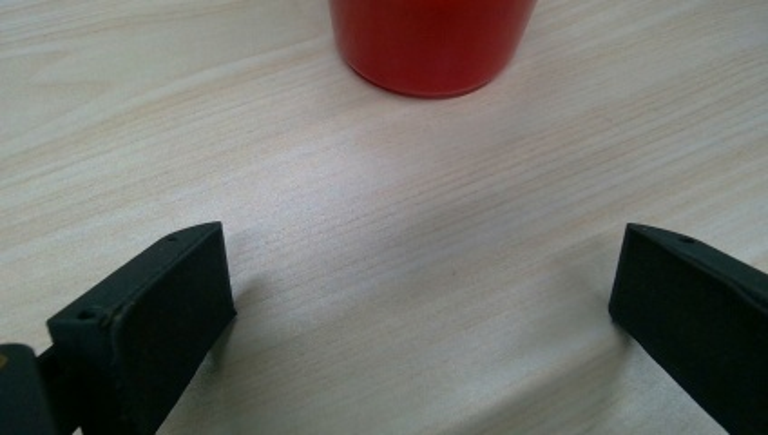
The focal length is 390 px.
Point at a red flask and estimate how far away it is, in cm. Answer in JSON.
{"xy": [433, 42], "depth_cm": 10.8}
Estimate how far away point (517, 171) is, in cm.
11.6
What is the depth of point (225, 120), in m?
0.124
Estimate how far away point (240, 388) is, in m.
0.090
